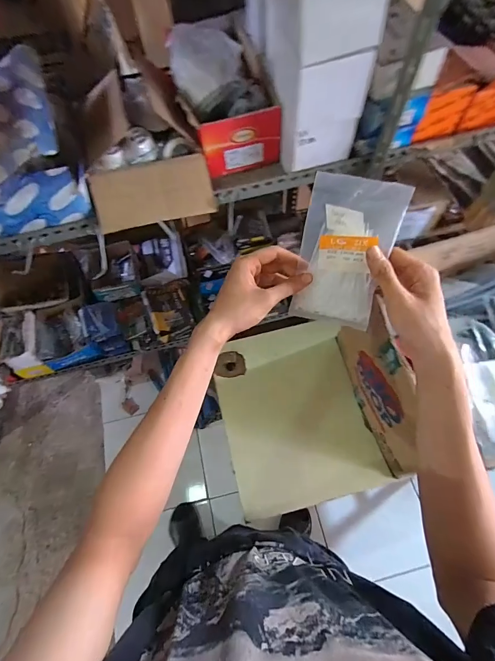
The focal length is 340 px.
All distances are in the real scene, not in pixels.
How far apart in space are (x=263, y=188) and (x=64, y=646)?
665mm

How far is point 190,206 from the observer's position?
2.019ft

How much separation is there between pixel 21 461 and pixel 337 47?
1.812 metres

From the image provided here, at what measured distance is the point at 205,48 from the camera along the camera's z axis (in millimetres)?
597

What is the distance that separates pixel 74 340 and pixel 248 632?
3.289 feet

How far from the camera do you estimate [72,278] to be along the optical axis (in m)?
1.107

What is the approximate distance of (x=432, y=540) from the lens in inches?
14.08

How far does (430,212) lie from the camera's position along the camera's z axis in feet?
2.693

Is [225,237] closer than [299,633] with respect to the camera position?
No

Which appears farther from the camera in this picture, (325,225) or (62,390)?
(62,390)

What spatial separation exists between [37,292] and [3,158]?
0.632 m

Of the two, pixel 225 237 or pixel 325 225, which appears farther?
pixel 225 237

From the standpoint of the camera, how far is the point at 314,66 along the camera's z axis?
1.566 feet

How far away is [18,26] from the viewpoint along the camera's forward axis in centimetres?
73.0

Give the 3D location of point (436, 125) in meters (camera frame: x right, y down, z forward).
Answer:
(0.362, -0.392, 0.650)

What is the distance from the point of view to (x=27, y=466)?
1.504 m

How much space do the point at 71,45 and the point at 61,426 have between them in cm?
139.0

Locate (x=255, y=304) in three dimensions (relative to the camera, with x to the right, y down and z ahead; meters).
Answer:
(0.009, -0.028, 0.376)

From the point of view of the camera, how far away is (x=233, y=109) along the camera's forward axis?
609mm

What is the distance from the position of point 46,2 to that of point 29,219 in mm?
534

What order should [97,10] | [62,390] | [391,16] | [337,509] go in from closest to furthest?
[391,16], [97,10], [337,509], [62,390]

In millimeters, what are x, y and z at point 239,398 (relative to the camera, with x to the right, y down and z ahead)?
(-19, 155, 770)

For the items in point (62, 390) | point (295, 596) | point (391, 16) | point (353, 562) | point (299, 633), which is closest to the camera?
point (299, 633)
